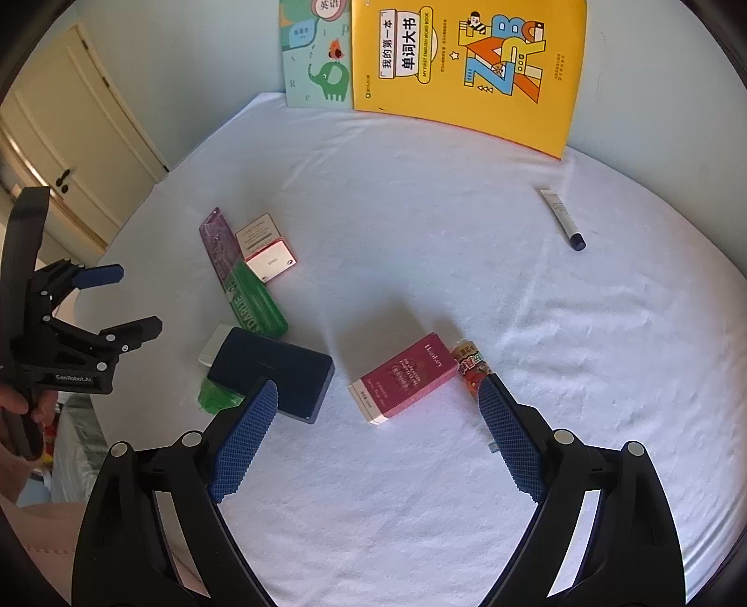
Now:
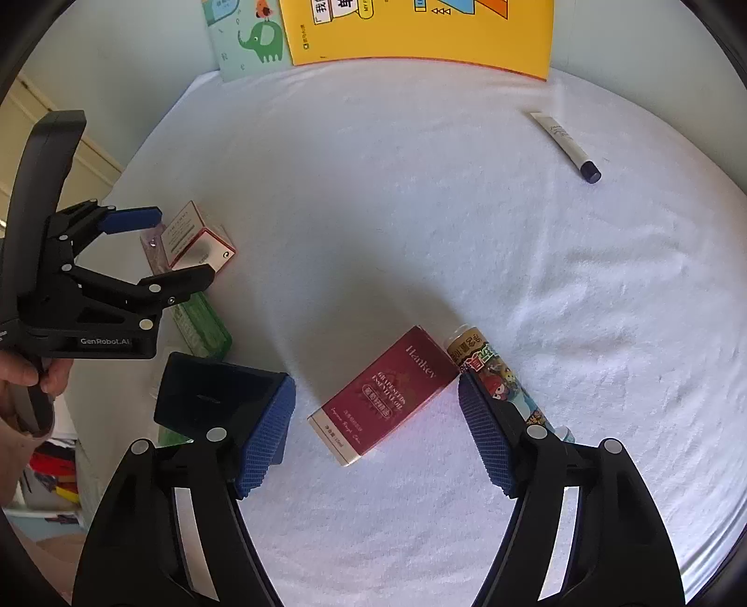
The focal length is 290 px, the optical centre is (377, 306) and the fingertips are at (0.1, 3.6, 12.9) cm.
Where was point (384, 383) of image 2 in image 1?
[407, 366]
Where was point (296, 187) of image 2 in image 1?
[352, 221]
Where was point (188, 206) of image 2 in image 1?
[265, 217]
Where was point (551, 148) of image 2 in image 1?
[551, 220]
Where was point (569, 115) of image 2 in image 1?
[573, 192]
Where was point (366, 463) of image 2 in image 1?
[381, 430]
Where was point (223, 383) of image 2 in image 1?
[278, 355]
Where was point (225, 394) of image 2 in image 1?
[279, 363]
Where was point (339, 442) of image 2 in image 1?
[369, 404]
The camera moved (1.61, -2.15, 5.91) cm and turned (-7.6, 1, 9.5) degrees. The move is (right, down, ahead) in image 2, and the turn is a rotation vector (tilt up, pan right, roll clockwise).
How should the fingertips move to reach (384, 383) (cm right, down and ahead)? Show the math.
Match in image 1: (407, 366)
Lens distortion: small
With the camera's turn undone = (407, 366) rotated by (7.6, -1, -9.5) degrees = (408, 322)
Parallax in y = 322 − 383 = -61 px
Pixels from centre = 322 − 306 = 16 px
Depth = (focal length × move down − pixels from centre × move ahead) / parallax = (290 × (-2.15) − 16 × 5.91) / (-61) = (-623.5 − 94.56) / (-61) = -718.06 / (-61) = 11.8 cm
Right of the camera ≈ 0.3 cm
Down from the camera ≈ 3.3 cm
From the fingertips = (right, down, depth) − fingertips = (0.3, 3.3, 11.8) − (0.1, 3.6, 12.9) = (0.2, -0.3, -1.1) cm
Between the fingers? yes
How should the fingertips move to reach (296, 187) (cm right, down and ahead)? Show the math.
Match in image 1: (352, 221)
Lens distortion: too large to triangulate
Depth by eye ≈ 19.7 cm
Right of the camera ≈ -6.1 cm
Down from the camera ≈ -8.9 cm
From the fingertips = (right, down, depth) − fingertips = (-6.1, -8.9, 19.7) − (0.1, 3.6, 12.9) = (-6.2, -12.5, 6.8) cm
Between the fingers? no
